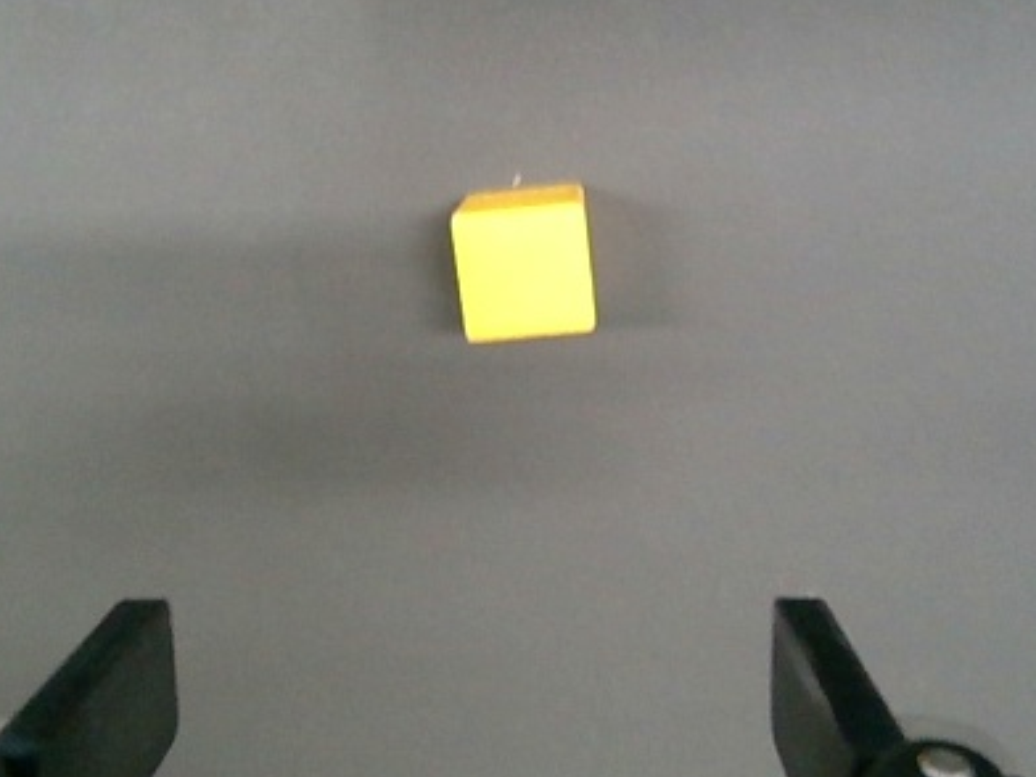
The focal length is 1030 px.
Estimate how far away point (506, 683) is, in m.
0.486
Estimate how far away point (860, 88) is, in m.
0.415
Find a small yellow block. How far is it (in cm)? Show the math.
Location: (521, 241)
Edge pixels: (458, 270), (587, 257)
Size in the image = √((587 - 458)² + (270 - 257)²) = 130 px
Real size ≈ 4.9 cm
Depth = focal length × real size / size in the image = 1030 × 4.9 / 130 = 38.8 cm
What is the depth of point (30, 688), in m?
0.500
